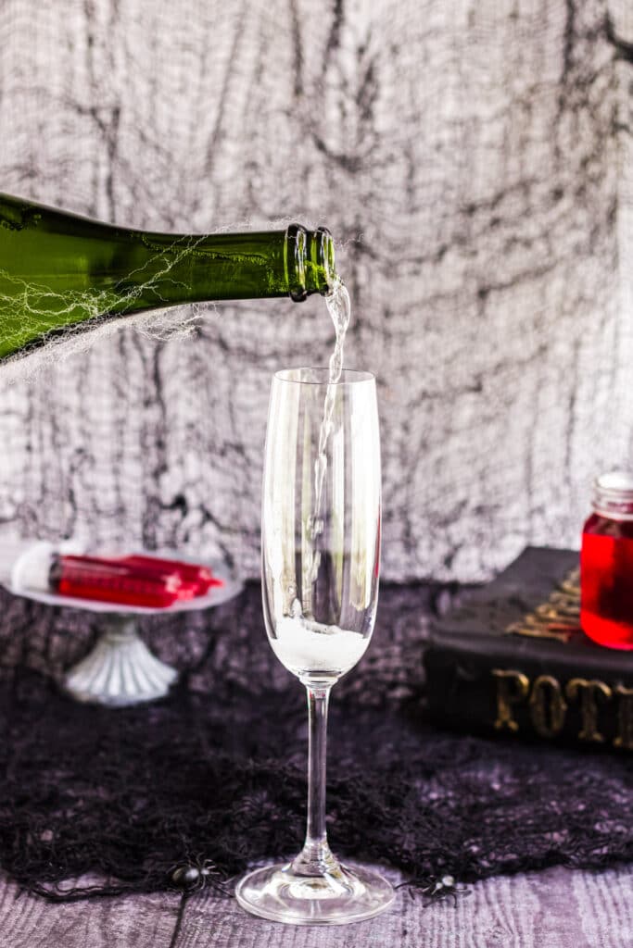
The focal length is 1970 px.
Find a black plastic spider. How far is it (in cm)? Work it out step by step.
Position in the image: (436, 889)
Edge pixels: (397, 885), (470, 893)
Size in pixels = sqrt((470 - 397)^2 + (893 - 885)^2) = 73 px
Physical size ≈ 3.0 cm
Depth = focal length * physical size / size in pixels = 1970 * 3.0 / 73 = 81.0 cm
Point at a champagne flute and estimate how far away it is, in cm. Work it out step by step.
Position in the image: (319, 607)
Edge pixels: (315, 922), (322, 368)
Size in pixels = sqrt((322 - 315)^2 + (922 - 368)^2) = 554 px
Physical size ≈ 21.9 cm
Depth = focal length * physical size / size in pixels = 1970 * 21.9 / 554 = 77.9 cm
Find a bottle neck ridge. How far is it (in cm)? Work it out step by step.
Position in the image: (310, 262)
Edge pixels: (305, 228), (310, 293)
Size in pixels = sqrt((310 - 305)^2 + (293 - 228)^2) = 65 px
Physical size ≈ 2.7 cm
Depth = focal length * physical size / size in pixels = 1970 * 2.7 / 65 = 81.8 cm
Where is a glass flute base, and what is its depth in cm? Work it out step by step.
Position in the image: (313, 895)
Edge pixels: (235, 893), (393, 897)
Size in pixels = sqrt((393 - 235)^2 + (897 - 893)^2) = 158 px
Physical size ≈ 6.4 cm
Depth = focal length * physical size / size in pixels = 1970 * 6.4 / 158 = 79.8 cm
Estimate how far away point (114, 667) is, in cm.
109.0
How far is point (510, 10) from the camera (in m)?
1.109
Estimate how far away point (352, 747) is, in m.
0.994
